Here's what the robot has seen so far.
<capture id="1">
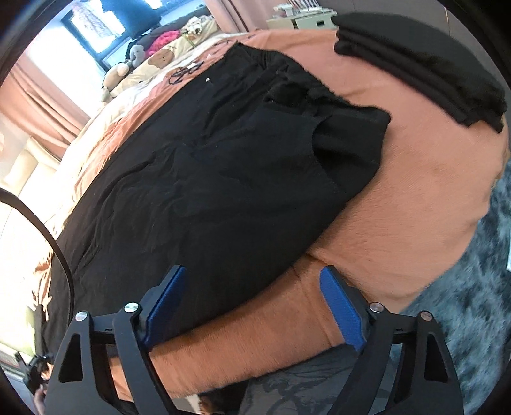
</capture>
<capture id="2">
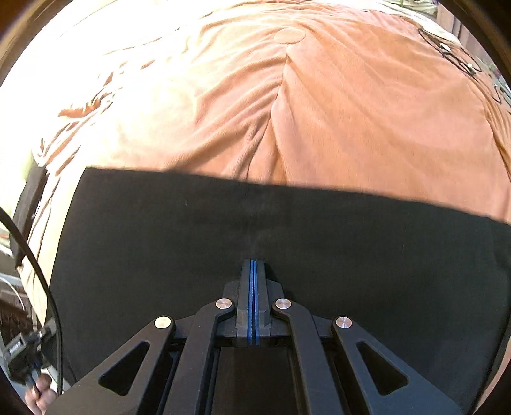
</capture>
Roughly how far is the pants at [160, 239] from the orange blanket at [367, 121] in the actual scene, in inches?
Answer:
7.9 in
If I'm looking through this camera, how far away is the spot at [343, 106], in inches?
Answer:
6.0 in
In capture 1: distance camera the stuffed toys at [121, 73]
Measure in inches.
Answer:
37.7 in
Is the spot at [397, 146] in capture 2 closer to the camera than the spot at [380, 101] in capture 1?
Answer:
yes
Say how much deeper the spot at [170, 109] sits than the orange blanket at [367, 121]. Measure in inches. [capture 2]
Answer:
2.4 in
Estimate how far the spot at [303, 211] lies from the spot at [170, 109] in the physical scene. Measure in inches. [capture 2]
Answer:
7.7 in
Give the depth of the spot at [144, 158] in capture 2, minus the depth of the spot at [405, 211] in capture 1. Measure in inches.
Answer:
1.8 in
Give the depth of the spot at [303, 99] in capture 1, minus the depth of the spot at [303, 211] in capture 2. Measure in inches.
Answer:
3.4 in
